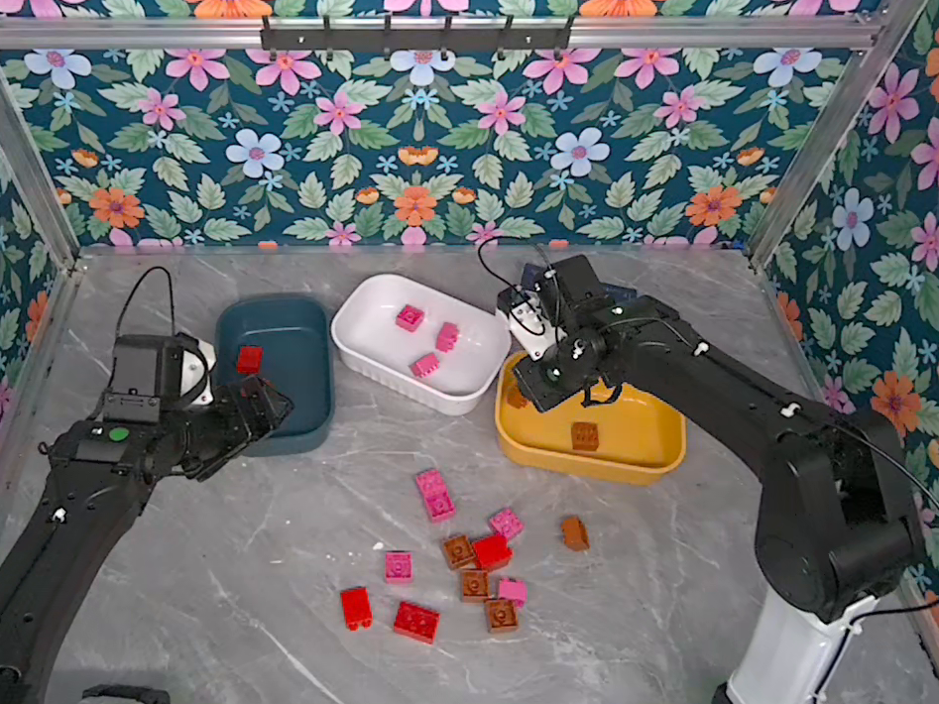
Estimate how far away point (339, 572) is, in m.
0.89
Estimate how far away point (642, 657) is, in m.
0.82
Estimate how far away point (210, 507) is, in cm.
94.4
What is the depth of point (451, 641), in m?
0.83
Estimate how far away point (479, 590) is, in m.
0.86
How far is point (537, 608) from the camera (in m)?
0.86
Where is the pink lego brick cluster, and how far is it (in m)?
(399, 565), 0.867 m
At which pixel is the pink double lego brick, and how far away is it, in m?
(438, 500), 0.925 m
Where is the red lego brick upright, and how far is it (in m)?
(356, 603), 0.854 m
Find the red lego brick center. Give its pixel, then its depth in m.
(492, 554), 0.879 m
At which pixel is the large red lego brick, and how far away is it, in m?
(412, 622), 0.839 m
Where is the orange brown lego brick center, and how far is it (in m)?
(459, 551), 0.887 m
